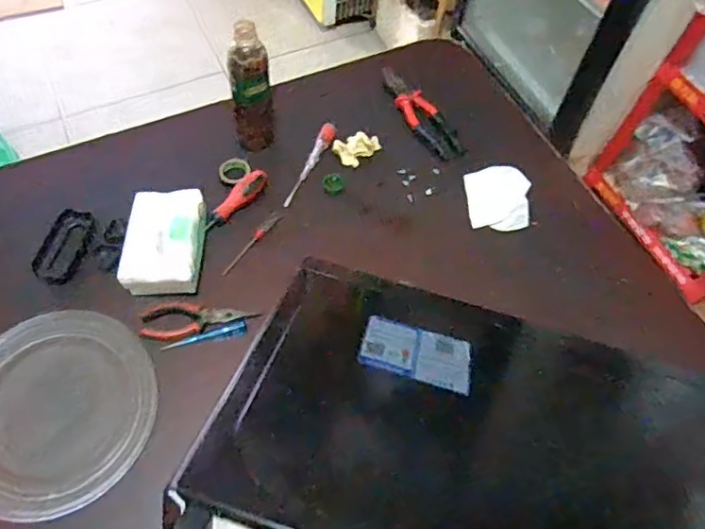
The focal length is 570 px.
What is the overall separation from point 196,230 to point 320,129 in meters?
0.27

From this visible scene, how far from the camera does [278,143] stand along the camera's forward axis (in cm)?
91.5

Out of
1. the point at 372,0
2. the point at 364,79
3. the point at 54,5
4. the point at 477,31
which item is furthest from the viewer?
the point at 54,5

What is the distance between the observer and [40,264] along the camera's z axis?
76.9cm

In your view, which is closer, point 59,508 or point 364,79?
point 59,508

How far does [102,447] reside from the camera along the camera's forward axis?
0.66 m

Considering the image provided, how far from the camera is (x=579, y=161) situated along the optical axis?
64.45 inches

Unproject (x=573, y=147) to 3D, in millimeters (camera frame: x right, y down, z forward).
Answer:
(605, -324, 1615)

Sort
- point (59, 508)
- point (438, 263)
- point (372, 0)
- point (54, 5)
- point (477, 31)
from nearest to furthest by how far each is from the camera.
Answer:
point (59, 508) → point (438, 263) → point (477, 31) → point (372, 0) → point (54, 5)

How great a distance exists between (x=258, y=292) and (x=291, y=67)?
1.40m

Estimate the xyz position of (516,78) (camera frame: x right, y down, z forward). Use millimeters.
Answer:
(452, -518, 1610)

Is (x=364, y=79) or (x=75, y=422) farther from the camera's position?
(x=364, y=79)

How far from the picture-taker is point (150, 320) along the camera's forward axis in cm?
74.8

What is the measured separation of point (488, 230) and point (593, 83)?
0.86 metres

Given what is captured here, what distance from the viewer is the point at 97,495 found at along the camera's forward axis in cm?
62.7

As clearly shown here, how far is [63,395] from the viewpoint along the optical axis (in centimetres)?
69.2

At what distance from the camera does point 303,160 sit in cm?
90.8

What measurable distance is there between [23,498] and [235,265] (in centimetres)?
37.5

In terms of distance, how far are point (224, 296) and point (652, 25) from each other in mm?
1156

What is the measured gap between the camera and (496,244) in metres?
0.86

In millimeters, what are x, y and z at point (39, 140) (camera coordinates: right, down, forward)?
(-1170, -462, 2044)

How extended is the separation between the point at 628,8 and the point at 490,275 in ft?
2.79

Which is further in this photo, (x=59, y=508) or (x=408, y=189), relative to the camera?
(x=408, y=189)
